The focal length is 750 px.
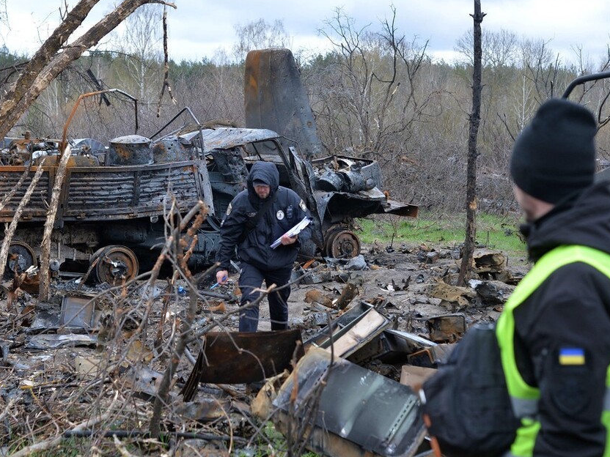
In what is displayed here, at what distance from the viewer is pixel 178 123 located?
971 inches

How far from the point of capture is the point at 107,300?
6370 mm

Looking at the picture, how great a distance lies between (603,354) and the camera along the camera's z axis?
1.69m

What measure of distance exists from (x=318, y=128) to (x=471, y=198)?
1538 cm

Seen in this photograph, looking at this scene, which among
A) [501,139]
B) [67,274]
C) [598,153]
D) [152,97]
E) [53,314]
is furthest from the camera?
[152,97]

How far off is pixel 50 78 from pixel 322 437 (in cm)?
326

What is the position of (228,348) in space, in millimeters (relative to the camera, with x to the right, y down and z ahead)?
(-463, 722, 4514)

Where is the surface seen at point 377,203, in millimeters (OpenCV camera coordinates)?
(1202, -413, 12614)

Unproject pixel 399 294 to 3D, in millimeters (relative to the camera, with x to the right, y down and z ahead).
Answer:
(1144, 798, 9240)

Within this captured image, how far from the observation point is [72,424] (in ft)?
12.6

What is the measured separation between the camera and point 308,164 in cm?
1192

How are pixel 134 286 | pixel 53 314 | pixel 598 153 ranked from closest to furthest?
pixel 134 286 → pixel 53 314 → pixel 598 153

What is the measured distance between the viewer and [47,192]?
962 centimetres

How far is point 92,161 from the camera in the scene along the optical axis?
10.5 meters

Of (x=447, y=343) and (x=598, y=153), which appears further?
(x=598, y=153)

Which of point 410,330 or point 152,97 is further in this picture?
point 152,97

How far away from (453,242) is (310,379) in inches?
466

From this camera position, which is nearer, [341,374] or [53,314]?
[341,374]

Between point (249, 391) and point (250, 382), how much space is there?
186mm

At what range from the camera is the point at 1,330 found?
6581 millimetres

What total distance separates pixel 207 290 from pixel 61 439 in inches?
213

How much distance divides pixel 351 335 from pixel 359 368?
0.68 metres

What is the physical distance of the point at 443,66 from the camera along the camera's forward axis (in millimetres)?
45343
